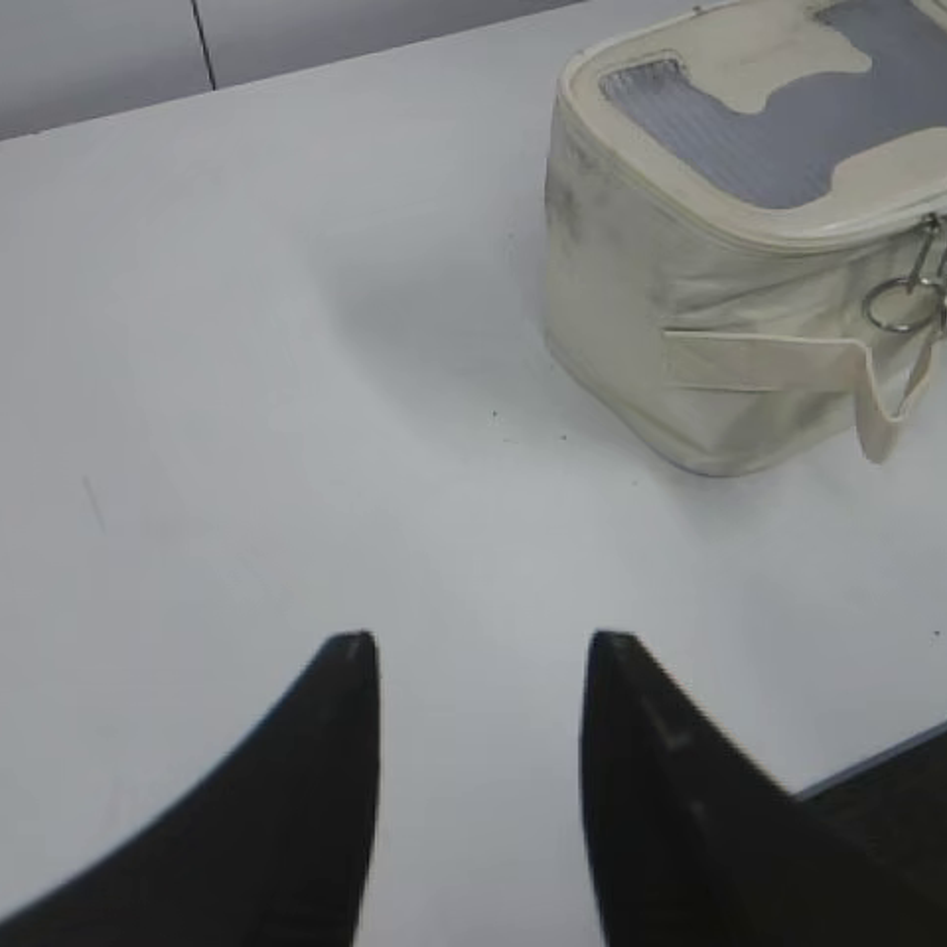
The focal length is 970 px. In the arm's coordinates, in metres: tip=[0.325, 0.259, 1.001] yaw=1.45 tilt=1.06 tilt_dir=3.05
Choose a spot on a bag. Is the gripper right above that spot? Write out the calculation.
Bag: at (786, 178)
Going straight down, the gripper lands: below the picture
Gap right in the picture ≈ 0.108 m
Gap up in the picture ≈ 0.246 m
Picture right, in the arm's axes = (cos(yaw), sin(yaw)) = (cos(1.45), sin(1.45)) = (0.121, 0.993)
Picture up, in the arm's axes = (-sin(yaw), cos(yaw)) = (-0.993, 0.121)
Move = gap right × picture right + gap up × picture up = 0.108 × (0.121, 0.993) + 0.246 × (-0.993, 0.121) = (-0.231, 0.137) m
Goal = tip + move = (0.325, 0.259) + (-0.231, 0.137) = (0.094, 0.396) m
Length of the move = √((-0.231)² + 0.137²) = 0.269 m
Lined up (within 0.02 m)? 0.269 ≥ 0.02, so no
